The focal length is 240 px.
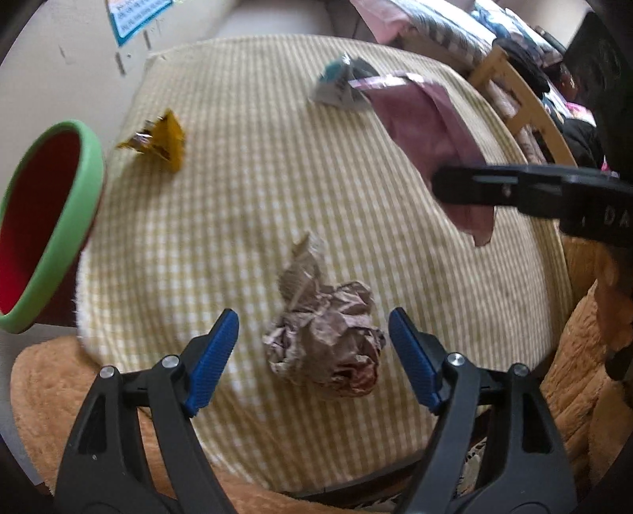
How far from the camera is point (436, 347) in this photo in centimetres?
8.2

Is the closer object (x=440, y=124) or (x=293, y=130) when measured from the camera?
(x=440, y=124)

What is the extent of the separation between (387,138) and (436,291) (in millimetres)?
159

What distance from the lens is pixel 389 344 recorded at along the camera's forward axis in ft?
0.546

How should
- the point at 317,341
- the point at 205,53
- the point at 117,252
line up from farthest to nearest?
1. the point at 205,53
2. the point at 117,252
3. the point at 317,341

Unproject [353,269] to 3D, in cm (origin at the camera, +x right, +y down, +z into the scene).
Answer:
(2.8, 1.5, 17.9)

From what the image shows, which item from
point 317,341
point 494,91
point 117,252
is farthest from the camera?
point 494,91

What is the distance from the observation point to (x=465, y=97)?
0.995 feet

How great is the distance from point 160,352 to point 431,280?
218mm

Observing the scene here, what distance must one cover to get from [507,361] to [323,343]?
0.723ft

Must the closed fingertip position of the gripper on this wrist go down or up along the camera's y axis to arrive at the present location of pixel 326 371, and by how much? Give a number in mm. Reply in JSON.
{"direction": "down", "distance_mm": 29}

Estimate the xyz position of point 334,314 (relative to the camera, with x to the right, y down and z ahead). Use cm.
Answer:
(1.0, 3.4, 12.4)

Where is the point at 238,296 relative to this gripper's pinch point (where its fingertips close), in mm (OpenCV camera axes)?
(-52, -3, 28)

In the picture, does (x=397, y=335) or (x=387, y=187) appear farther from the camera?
(x=387, y=187)

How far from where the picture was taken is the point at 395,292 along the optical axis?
0.589ft

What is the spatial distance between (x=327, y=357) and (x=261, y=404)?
2.62 inches

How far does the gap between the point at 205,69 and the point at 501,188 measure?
32.7cm

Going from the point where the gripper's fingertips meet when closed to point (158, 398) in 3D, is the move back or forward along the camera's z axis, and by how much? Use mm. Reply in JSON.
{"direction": "back", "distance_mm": 79}

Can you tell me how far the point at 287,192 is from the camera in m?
0.189

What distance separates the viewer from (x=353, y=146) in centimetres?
21.5

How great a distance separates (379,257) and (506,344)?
0.178 metres

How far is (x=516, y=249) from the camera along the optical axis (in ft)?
0.721

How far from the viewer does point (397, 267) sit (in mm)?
186

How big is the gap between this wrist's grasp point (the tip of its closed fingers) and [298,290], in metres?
0.017

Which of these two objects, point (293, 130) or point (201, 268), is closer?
point (201, 268)

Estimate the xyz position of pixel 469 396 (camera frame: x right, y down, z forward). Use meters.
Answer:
(0.047, 0.045, 0.053)

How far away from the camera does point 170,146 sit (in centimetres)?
15.9
